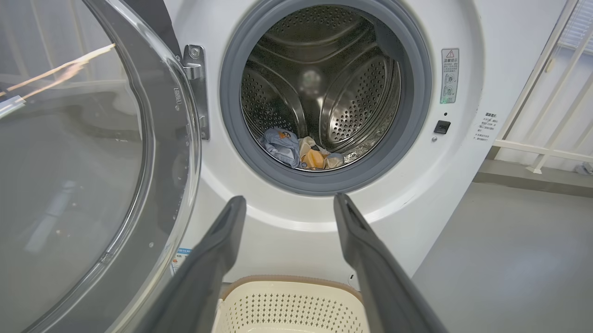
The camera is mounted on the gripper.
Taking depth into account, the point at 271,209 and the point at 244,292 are 162 mm apart.
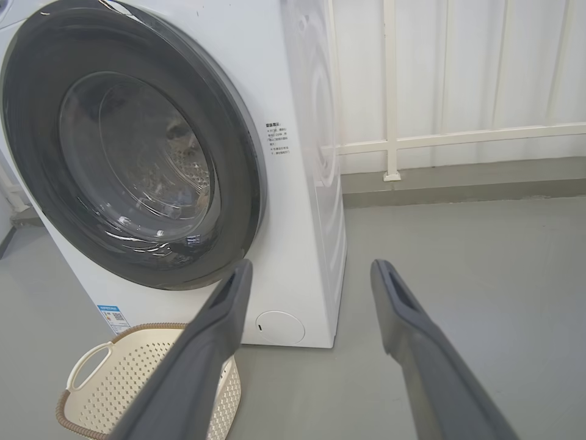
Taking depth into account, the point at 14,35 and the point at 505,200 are 1348 mm apart.
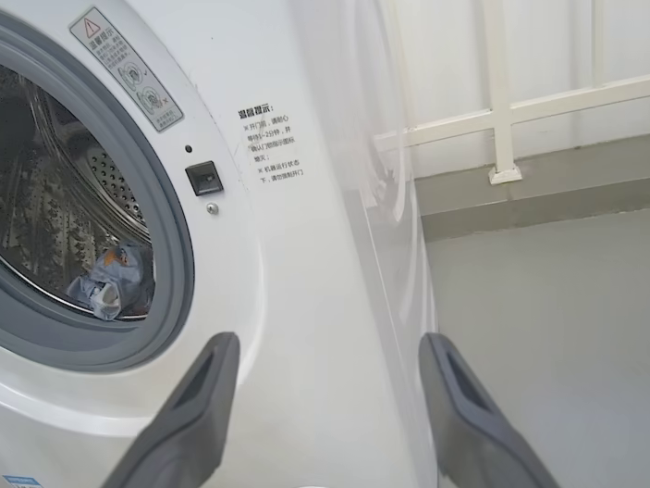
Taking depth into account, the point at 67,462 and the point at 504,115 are 939 mm apart.
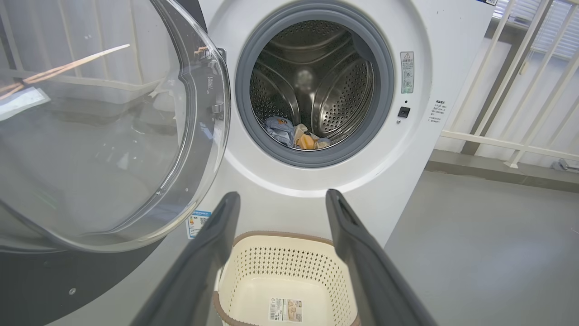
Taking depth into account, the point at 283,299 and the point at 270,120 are 448 mm apart.
